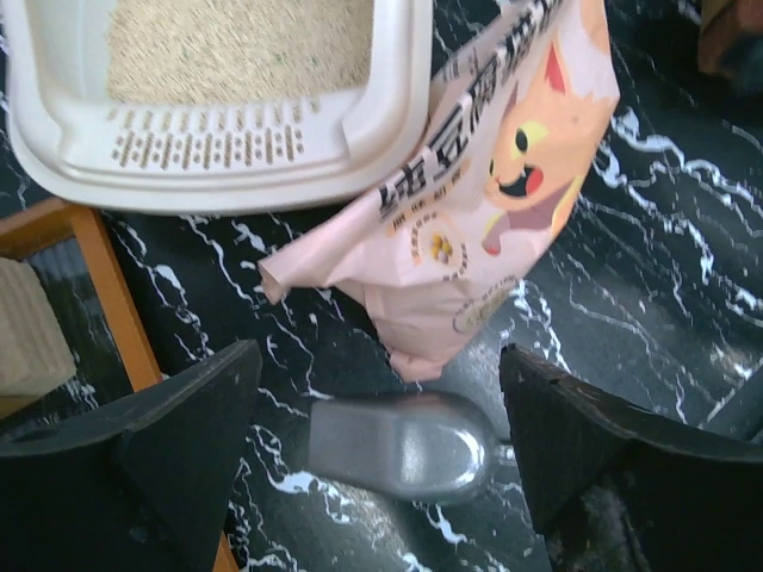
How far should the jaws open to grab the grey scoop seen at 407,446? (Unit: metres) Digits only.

0.068

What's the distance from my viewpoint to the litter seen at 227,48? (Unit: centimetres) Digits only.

38.8

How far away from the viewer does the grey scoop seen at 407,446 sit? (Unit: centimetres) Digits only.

30.8

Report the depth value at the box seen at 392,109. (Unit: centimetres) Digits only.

28.4

